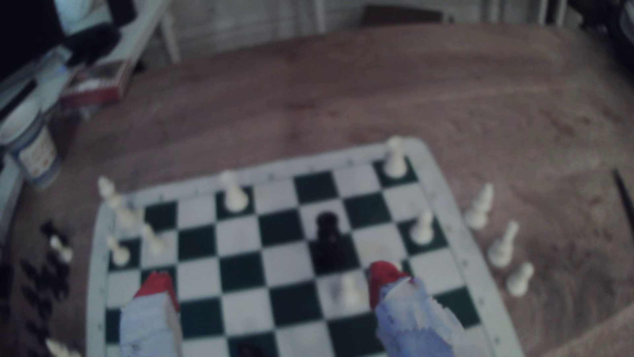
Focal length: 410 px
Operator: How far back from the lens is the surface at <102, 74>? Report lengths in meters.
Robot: 0.180 m
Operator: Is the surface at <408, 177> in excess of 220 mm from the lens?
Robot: no
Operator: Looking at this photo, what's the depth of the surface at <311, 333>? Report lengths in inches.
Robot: 4.8 in
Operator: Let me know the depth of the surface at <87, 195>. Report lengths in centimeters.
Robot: 15.4 cm
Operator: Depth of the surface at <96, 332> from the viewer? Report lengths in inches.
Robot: 4.6 in
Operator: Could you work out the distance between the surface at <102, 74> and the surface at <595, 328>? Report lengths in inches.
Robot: 10.3 in
